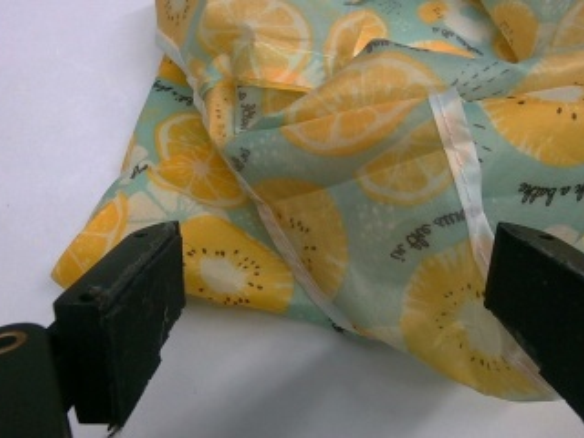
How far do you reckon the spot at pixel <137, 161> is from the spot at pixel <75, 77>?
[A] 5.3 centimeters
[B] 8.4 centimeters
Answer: B
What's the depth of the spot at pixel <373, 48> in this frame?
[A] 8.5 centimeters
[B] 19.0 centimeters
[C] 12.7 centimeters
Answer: C
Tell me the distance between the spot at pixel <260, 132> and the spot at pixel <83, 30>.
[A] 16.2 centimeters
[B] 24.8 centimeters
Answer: A
